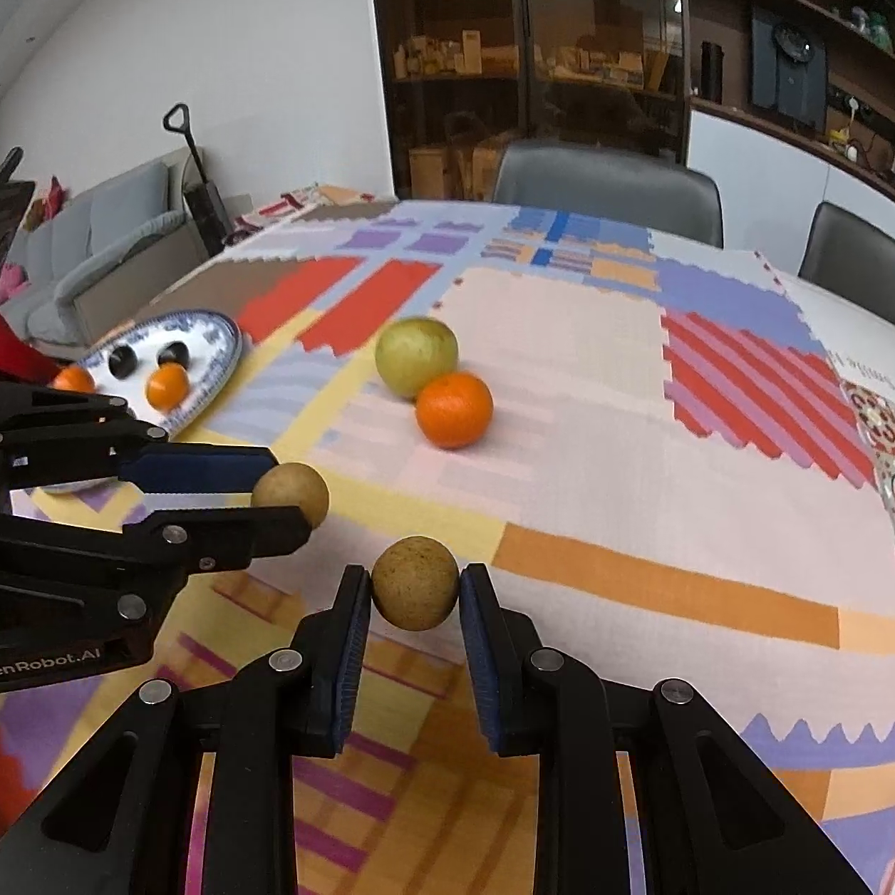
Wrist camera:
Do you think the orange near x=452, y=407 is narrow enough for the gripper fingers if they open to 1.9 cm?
No.
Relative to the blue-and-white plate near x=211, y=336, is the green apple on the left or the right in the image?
Right.
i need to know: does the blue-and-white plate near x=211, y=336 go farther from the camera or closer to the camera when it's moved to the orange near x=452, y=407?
Closer.
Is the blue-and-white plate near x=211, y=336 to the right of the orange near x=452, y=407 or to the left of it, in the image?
Left.
